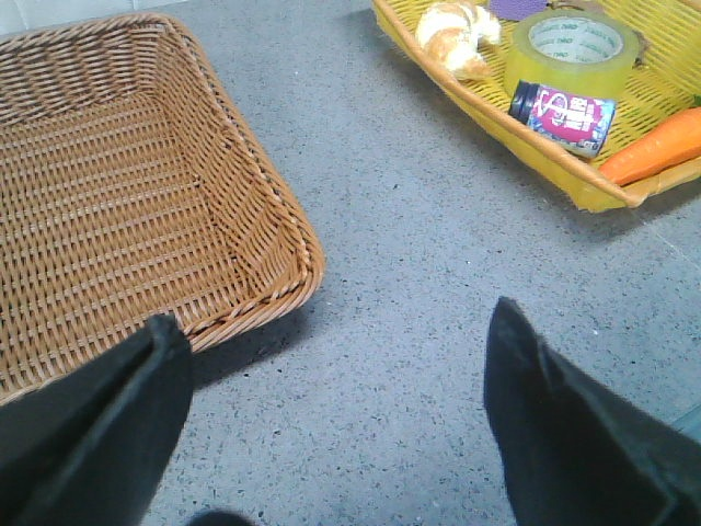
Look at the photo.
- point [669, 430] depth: 0.07 meters.
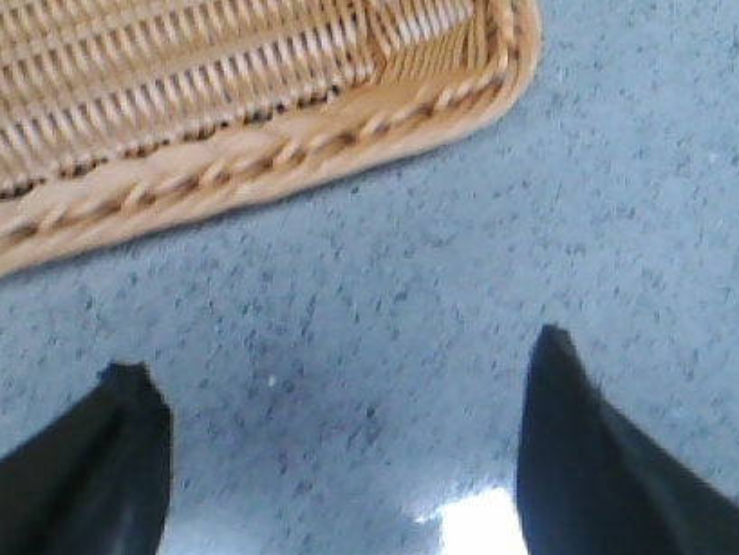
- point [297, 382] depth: 0.30 meters.
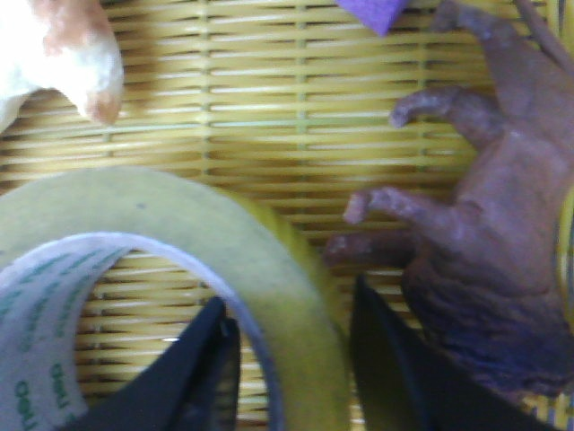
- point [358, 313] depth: 0.10 meters.
